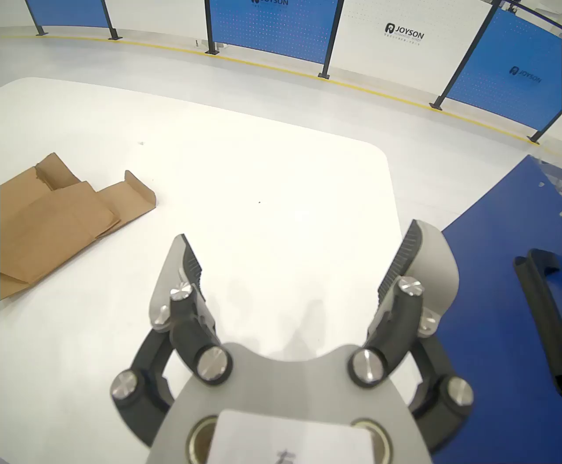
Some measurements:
Which one is farther, camera-wise: pixel (408, 32) or pixel (145, 14)?
A. pixel (408, 32) B. pixel (145, 14)
Answer:
B
How far does the camera sit from pixel (475, 99)?
A. 2.34 m B. 1.41 m
Answer:
A
How far off is pixel (139, 72) from whoever took this picture?
A. 0.97 m B. 2.14 m
Answer:
B
Which sits in front relative to the camera, pixel (505, 188) or pixel (380, 96)?
A. pixel (380, 96) B. pixel (505, 188)
Answer:
B
Measure how far pixel (475, 99) and pixel (145, 14) are from each other.
A. 2.00 m B. 8.98 m C. 4.24 m D. 19.05 m
Answer:
C
